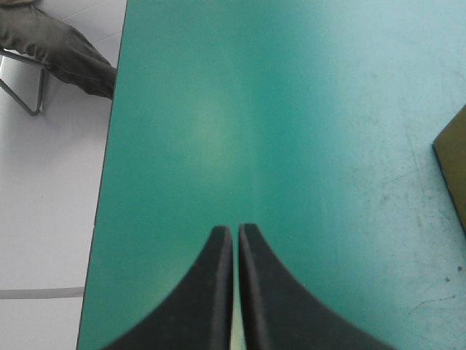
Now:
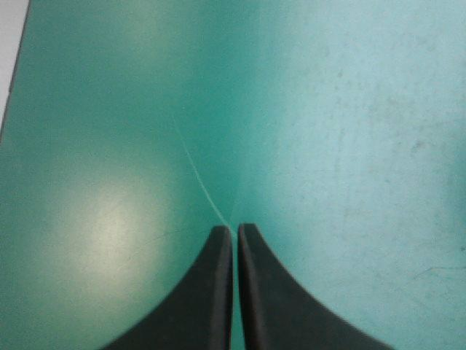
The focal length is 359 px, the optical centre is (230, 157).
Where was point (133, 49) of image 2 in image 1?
[165, 174]
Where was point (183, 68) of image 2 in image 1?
[199, 179]
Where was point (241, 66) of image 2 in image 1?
[238, 169]
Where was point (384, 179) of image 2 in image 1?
[363, 232]
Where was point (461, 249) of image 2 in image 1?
[446, 281]
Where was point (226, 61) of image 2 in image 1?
[227, 168]
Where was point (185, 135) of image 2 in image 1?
[206, 227]
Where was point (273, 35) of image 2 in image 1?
[256, 142]
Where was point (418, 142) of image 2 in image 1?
[383, 196]
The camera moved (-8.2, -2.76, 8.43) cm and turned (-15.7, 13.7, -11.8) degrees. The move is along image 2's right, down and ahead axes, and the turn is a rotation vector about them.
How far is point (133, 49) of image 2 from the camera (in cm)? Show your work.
In image 1: (165, 174)
Lens distortion: small
Without the rotation = (165, 174) rotated by (15.7, -13.7, 11.8) degrees = (75, 47)
Shift in x = 75 − 133 = -58 px
Pixels from centre = 75 − 230 = -155 px
Depth = (focal length × move right − pixels from centre × move ahead) / shift = (359 × (-8.2) − (-155) × 8.43) / (-58) = (-2943.8 − (-1306.65)) / (-58) = -1637.15 / (-58) = 28.2 cm
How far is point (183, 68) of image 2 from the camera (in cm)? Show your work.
In image 1: (199, 179)
Lens distortion: small
Without the rotation = (199, 179) rotated by (15.7, -13.7, 11.8) degrees = (114, 61)
Shift in x = 114 − 183 = -69 px
Pixels from centre = 114 − 230 = -116 px
Depth = (focal length × move right − pixels from centre × move ahead) / shift = (359 × (-8.2) − (-116) × 8.43) / (-69) = (-2943.8 − (-977.88)) / (-69) = -1965.92 / (-69) = 28.5 cm
